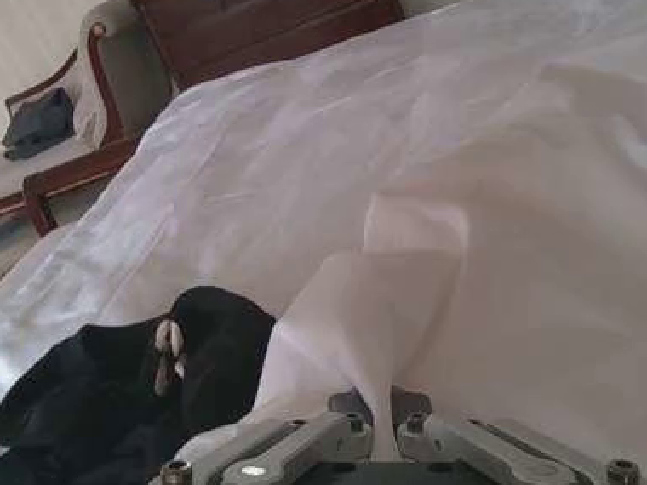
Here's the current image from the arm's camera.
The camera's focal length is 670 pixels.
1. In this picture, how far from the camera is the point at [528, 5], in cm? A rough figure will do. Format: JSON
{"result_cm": 131}
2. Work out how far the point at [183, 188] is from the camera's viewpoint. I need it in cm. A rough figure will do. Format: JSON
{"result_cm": 109}
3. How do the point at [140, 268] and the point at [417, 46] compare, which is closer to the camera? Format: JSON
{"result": "point at [140, 268]"}
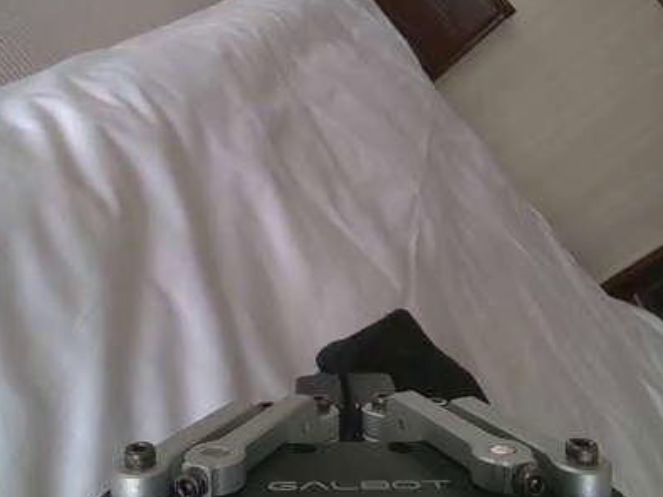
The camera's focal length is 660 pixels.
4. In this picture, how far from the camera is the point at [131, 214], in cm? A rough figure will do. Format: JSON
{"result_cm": 36}
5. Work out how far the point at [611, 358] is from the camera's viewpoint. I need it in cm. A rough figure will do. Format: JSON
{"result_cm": 107}
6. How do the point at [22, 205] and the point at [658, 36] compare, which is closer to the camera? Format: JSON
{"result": "point at [22, 205]"}
